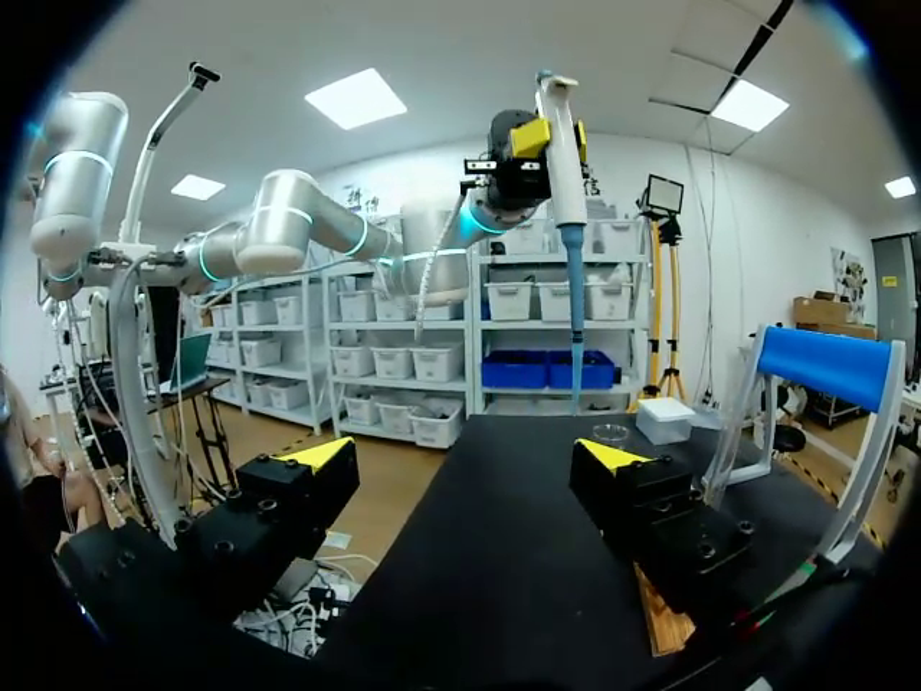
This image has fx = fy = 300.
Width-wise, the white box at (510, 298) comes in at 0.25 metres.
